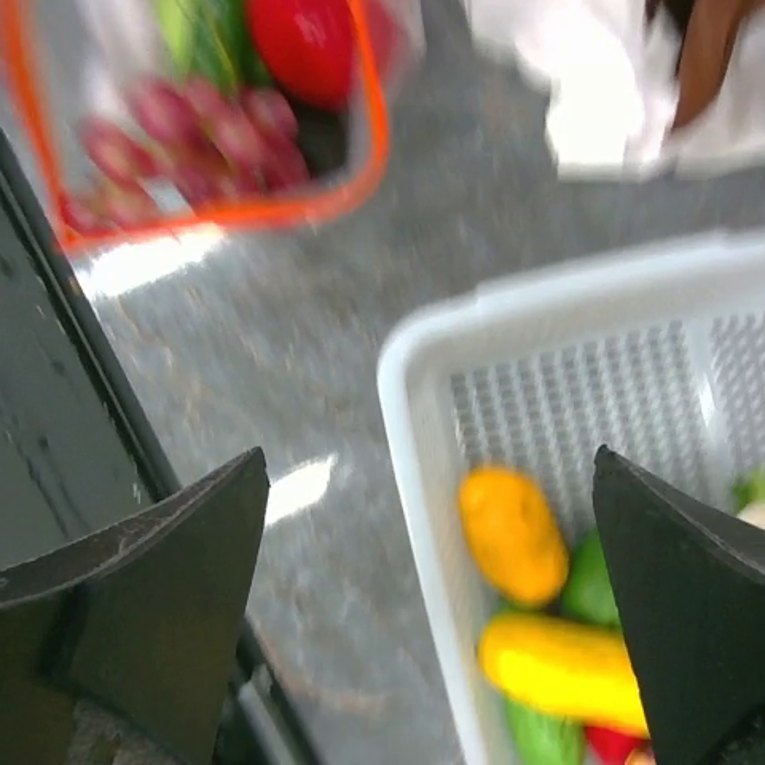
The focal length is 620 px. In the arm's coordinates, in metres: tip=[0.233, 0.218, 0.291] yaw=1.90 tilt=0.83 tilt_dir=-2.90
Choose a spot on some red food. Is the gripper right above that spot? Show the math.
Red food: pixel (303, 39)
Going straight down, the gripper lands at: (397, 410)
Offset right in the image: about -0.043 m
Offset up in the image: about 0.172 m
Image right, in the arm's axes = (cos(yaw), sin(yaw)) = (cos(1.90), sin(1.90)) = (-0.323, 0.946)
Image up, in the arm's axes = (-sin(yaw), cos(yaw)) = (-0.946, -0.323)
Move = offset right * image right + offset up * image up = -0.043 * (-0.323, 0.946) + 0.172 * (-0.946, -0.323) = (-0.149, -0.096) m
Target = tip + move = (0.233, 0.218) + (-0.149, -0.096) = (0.084, 0.122) m
Distance to move = sqrt((-0.149)^2 + (-0.096)^2) = 0.177 m
Lined up (within 0.02 m)? 0.177 >= 0.02, so no
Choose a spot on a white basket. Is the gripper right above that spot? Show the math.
White basket: pixel (700, 354)
Going straight down, the gripper lands at: (397, 410)
Offset right in the image: about 0.219 m
Offset up in the image: about 0.030 m
Image right, in the arm's axes = (cos(yaw), sin(yaw)) = (cos(1.90), sin(1.90)) = (-0.323, 0.946)
Image up, in the arm's axes = (-sin(yaw), cos(yaw)) = (-0.946, -0.323)
Move = offset right * image right + offset up * image up = 0.219 * (-0.323, 0.946) + 0.030 * (-0.946, -0.323) = (-0.099, 0.197) m
Target = tip + move = (0.233, 0.218) + (-0.099, 0.197) = (0.134, 0.415) m
Distance to move = sqrt((-0.099)^2 + 0.197^2) = 0.220 m
Lined up (within 0.02 m)? 0.220 >= 0.02, so no
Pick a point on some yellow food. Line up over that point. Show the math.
Yellow food: pixel (561, 668)
Going straight down, the gripper lands at: (397, 410)
Offset right in the image: about 0.093 m
Offset up in the image: about -0.149 m
Image right, in the arm's axes = (cos(yaw), sin(yaw)) = (cos(1.90), sin(1.90)) = (-0.323, 0.946)
Image up, in the arm's axes = (-sin(yaw), cos(yaw)) = (-0.946, -0.323)
Move = offset right * image right + offset up * image up = 0.093 * (-0.323, 0.946) + (-0.149) * (-0.946, -0.323) = (0.111, 0.136) m
Target = tip + move = (0.233, 0.218) + (0.111, 0.136) = (0.344, 0.354) m
Distance to move = sqrt(0.111^2 + 0.136^2) = 0.176 m
Lined up before moving (within 0.02 m)? 0.176 >= 0.02, so no
